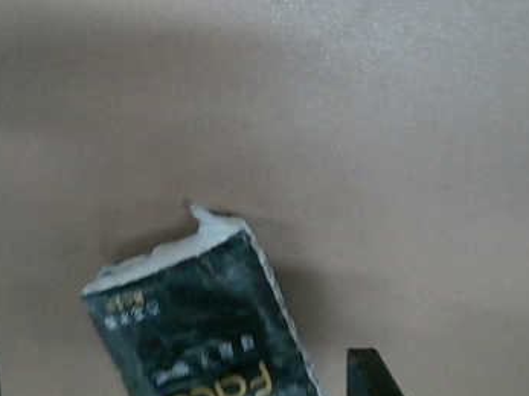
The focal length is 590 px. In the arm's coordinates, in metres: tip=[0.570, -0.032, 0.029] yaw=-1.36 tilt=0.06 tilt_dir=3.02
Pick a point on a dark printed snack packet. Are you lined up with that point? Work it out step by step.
Dark printed snack packet: at (194, 323)
Where the gripper would land: (173, 361)
Error right in the image ≈ 0.007 m
Error up in the image ≈ 0.012 m
Image right, in the arm's axes = (cos(yaw), sin(yaw)) = (cos(-1.36), sin(-1.36)) = (0.209, -0.978)
Image up, in the arm's axes = (-sin(yaw), cos(yaw)) = (0.978, 0.209)
Move = error right × image right + error up × image up = 0.007 × (0.209, -0.978) + 0.012 × (0.978, 0.209) = (0.013, -0.004) m
Goal = tip + move = (0.570, -0.032) + (0.013, -0.004) = (0.583, -0.036) m
Length of the move = √(0.013² + (-0.004)²) = 0.014 m
Lined up (within 0.02 m)? 0.014 < 0.02, so yes
